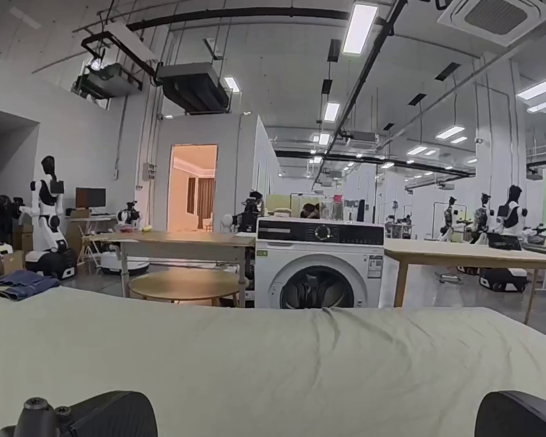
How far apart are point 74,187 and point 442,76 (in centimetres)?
938.4

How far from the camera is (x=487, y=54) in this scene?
15.525ft

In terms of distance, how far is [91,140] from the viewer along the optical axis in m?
5.103

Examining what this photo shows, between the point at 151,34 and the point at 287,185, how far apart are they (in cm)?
536.2

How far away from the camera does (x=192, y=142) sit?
6.391 metres

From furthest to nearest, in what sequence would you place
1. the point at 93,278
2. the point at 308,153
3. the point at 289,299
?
1. the point at 308,153
2. the point at 93,278
3. the point at 289,299

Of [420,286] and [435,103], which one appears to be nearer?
[420,286]

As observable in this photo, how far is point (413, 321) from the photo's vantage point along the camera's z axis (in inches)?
28.20

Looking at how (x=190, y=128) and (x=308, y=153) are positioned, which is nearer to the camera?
(x=190, y=128)

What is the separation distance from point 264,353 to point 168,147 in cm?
663.4

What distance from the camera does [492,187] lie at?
4.993 m

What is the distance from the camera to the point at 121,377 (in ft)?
1.387

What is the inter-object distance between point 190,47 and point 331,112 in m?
4.095

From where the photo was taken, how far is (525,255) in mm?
1285

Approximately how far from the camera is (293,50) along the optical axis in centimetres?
673.7

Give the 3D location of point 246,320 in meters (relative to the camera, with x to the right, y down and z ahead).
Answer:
(-0.079, 0.283, 0.762)

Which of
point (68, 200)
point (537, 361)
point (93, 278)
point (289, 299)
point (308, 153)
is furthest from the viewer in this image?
point (308, 153)

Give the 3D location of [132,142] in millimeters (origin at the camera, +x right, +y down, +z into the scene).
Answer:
(-3069, -1709, 5713)

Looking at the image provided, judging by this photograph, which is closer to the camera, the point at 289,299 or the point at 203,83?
the point at 289,299

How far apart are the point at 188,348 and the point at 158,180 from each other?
6458 millimetres

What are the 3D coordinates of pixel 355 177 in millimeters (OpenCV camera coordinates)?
(2245, -1165, 7628)

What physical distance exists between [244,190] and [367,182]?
3473 millimetres

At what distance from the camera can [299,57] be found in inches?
274.36
